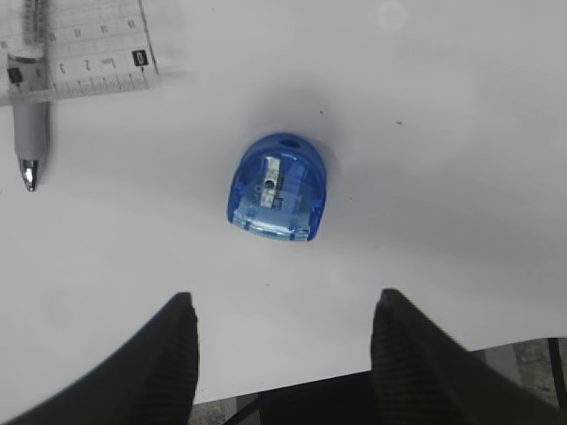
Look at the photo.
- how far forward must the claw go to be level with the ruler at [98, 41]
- around 6.6 cm
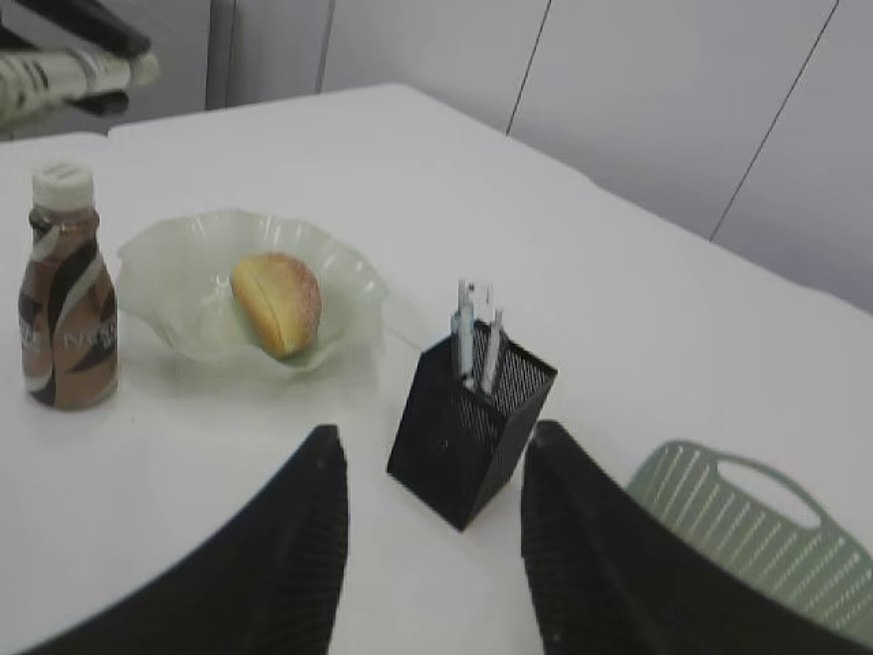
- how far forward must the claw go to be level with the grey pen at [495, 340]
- around 31.7 cm
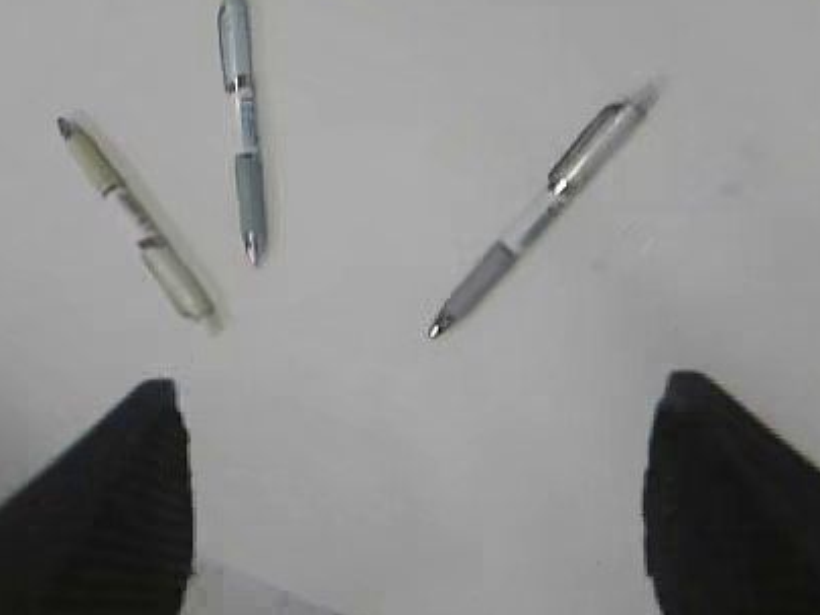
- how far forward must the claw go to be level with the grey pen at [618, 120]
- around 30.3 cm
